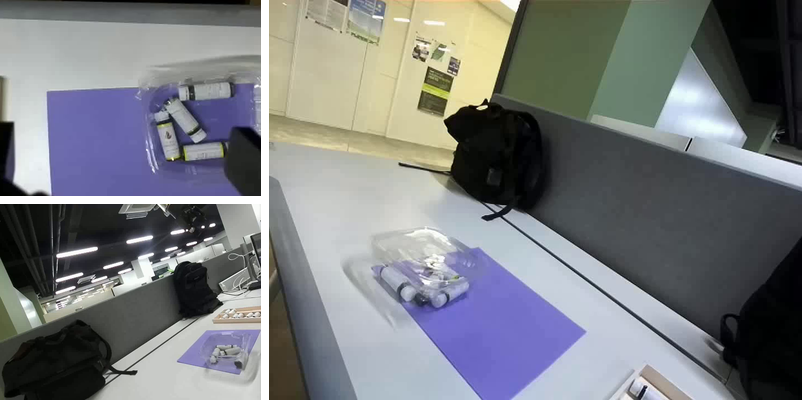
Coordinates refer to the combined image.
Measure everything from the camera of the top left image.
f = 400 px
sensor-to-purple sheet near (100, 146) distance:
67.0 cm
more distant: the surface at (122, 115) or the surface at (237, 185):
The surface at (122, 115)
the surface at (55, 67) camera distance:
67.0 cm
depth to the surface at (101, 77):
66.7 cm
camera range to the surface at (166, 136):
64.3 cm
range to the surface at (175, 55):
66.1 cm
the surface at (180, 81) z distance from camera:
65.6 cm
